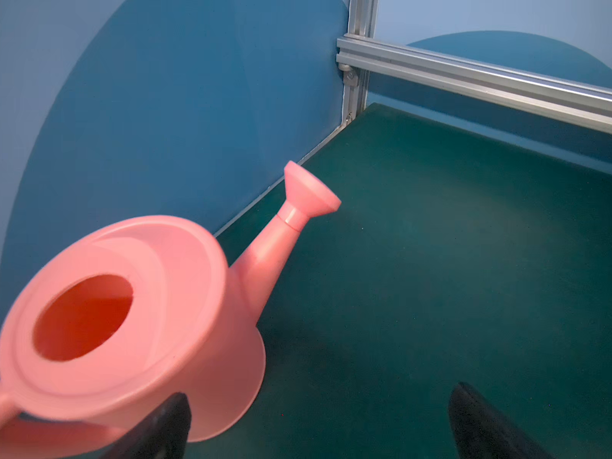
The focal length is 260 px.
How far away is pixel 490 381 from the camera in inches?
7.32

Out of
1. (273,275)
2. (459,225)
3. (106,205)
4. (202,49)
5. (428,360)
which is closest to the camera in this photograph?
(273,275)

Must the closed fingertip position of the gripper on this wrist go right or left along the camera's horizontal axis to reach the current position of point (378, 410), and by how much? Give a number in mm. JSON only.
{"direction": "right", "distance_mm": 51}

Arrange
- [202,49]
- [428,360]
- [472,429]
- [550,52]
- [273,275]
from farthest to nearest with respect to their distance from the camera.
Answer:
[550,52]
[202,49]
[428,360]
[273,275]
[472,429]

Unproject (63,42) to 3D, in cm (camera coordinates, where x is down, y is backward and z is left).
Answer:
(-11.6, -18.7, 16.1)

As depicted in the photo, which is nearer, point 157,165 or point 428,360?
point 428,360

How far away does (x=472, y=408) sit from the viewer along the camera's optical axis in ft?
0.236

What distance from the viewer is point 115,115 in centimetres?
22.1

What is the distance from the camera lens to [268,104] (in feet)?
1.116

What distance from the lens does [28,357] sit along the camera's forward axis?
0.331 ft

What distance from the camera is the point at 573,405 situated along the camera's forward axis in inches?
6.82

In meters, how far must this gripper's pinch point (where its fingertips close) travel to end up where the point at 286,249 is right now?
0.091

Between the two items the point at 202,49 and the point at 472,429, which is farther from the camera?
the point at 202,49

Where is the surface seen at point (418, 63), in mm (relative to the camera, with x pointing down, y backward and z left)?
(-207, -353, -152)

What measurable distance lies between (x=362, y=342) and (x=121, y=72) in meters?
0.281

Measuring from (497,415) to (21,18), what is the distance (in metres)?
0.300

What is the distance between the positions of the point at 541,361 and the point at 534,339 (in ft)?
0.056

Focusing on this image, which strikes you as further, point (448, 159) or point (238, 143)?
point (448, 159)

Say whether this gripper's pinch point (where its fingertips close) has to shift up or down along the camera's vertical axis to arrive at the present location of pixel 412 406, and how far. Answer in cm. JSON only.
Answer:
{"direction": "down", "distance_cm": 6.5}

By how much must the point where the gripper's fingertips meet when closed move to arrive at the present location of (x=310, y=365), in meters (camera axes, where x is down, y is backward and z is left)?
(0.045, -0.109, -0.001)

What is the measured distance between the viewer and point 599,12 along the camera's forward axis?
0.269 metres

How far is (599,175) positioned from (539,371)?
0.957ft

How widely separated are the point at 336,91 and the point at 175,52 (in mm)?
270

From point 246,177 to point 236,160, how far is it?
2.9 cm

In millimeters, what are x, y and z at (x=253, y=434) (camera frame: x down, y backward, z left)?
(135, -174, 36)

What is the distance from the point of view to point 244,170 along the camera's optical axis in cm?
34.8

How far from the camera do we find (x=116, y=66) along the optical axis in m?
0.213
